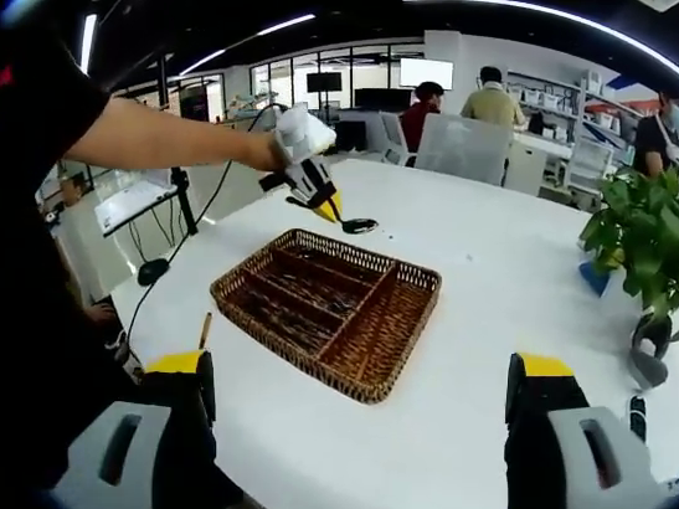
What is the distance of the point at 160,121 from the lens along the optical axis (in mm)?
266

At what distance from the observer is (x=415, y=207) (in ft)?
2.71

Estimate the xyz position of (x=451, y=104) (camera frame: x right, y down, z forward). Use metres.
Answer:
(2.124, -2.873, 4.115)

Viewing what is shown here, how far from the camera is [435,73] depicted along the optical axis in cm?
235.1

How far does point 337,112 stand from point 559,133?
4422 millimetres

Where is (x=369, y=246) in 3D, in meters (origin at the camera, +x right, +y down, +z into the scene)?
(0.074, -0.020, 0.648)

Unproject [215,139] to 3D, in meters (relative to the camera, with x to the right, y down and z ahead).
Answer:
(-0.188, -0.167, 0.332)

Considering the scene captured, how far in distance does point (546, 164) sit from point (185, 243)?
3239 millimetres

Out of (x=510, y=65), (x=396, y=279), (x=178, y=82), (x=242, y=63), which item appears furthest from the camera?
(x=242, y=63)

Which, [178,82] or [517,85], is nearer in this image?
[517,85]

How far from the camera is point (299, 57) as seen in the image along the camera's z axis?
16.726ft

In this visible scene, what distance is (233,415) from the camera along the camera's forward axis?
0.951ft

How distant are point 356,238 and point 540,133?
511.5cm

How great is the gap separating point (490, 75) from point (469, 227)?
181.1 cm

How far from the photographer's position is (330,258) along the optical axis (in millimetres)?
563

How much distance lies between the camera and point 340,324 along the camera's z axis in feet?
1.28

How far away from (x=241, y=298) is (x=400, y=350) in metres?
0.31

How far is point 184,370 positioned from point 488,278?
0.58 meters

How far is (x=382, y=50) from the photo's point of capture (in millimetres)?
4525

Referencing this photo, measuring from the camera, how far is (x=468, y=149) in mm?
1091

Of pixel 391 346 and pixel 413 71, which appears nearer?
pixel 391 346

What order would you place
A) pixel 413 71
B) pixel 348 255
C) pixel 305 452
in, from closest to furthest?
pixel 305 452, pixel 348 255, pixel 413 71

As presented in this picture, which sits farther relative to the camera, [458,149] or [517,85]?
[517,85]
